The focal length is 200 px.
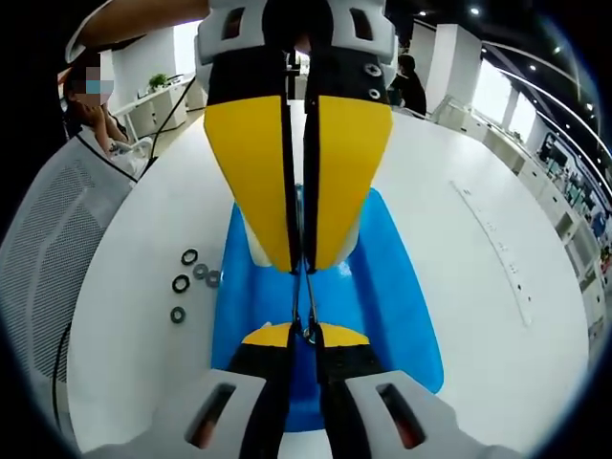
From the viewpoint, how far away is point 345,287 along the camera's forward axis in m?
0.163

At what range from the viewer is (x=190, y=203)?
22.2 cm

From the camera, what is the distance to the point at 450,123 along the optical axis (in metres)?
2.270

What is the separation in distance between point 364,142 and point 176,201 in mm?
259

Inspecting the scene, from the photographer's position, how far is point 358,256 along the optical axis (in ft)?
0.597

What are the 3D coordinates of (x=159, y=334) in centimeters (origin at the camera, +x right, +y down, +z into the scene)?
(-12.4, 8.5, 12.0)

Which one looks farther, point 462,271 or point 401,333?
point 462,271

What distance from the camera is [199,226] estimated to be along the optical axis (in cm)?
19.9

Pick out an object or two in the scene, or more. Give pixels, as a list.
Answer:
- tweezers [304,301]

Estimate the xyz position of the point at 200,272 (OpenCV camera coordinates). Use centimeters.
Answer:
(-9.7, 3.5, 16.4)

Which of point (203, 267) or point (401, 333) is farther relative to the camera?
point (203, 267)

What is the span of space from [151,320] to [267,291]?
11.3cm

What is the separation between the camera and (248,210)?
1.94 inches

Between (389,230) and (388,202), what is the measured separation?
0.115 meters

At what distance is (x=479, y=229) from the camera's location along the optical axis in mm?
228

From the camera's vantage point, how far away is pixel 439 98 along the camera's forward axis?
2.501 meters

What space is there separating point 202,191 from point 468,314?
0.344 m

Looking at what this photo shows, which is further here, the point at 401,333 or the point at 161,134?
the point at 161,134
